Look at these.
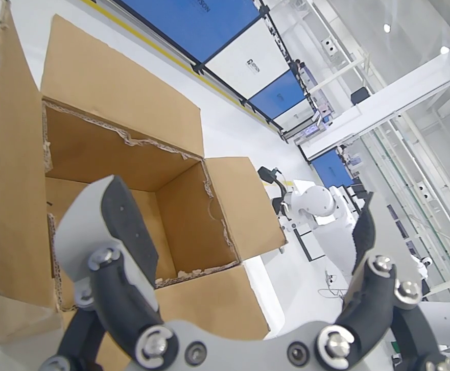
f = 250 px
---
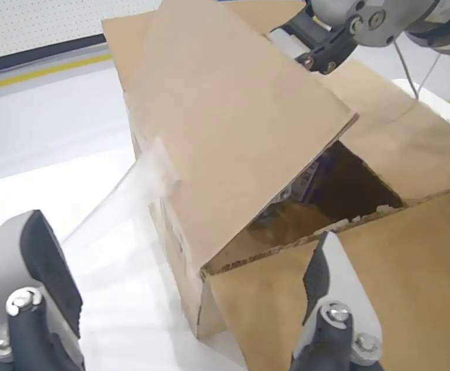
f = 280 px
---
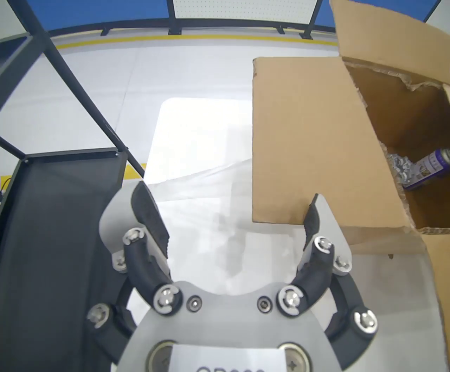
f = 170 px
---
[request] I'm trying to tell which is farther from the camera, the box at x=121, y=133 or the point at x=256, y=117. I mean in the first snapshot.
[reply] the point at x=256, y=117
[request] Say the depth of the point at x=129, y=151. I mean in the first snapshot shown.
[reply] 0.4 m
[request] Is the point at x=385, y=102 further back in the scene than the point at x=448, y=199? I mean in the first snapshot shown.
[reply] no
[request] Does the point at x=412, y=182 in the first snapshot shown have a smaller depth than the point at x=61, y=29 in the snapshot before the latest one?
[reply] no
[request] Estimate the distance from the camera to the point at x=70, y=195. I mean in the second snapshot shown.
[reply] 0.4 m
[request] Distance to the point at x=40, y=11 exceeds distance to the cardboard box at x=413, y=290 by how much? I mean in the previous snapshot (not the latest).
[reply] 1.6 m
